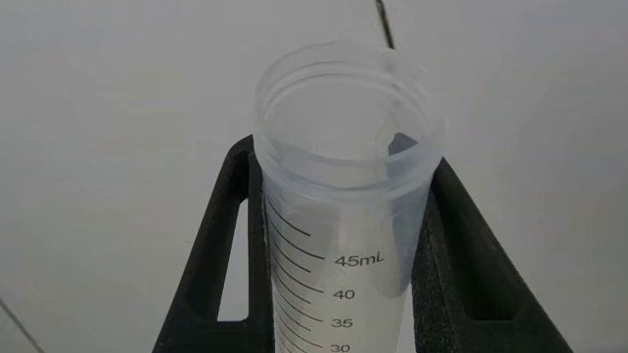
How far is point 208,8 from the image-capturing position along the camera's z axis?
332 millimetres

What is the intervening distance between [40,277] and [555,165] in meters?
0.448

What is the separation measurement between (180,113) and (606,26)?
0.273 m

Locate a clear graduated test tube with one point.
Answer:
[346,231]

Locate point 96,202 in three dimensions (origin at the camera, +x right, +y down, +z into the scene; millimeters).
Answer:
(-177, 21, 439)

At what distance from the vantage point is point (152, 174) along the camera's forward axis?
0.415 m

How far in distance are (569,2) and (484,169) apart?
12.0cm

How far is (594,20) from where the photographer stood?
32.7 cm

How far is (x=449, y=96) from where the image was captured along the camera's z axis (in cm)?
35.8

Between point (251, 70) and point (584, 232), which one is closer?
point (251, 70)

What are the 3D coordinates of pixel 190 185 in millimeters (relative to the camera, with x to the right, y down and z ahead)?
(-95, 7, 419)

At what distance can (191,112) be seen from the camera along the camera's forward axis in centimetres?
38.0

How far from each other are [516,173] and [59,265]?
1.291ft

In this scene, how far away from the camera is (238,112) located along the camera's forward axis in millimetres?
377

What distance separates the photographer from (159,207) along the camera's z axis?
0.434 metres

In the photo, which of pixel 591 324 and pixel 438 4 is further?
pixel 591 324

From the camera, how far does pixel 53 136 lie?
404mm

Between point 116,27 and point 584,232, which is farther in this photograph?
point 584,232
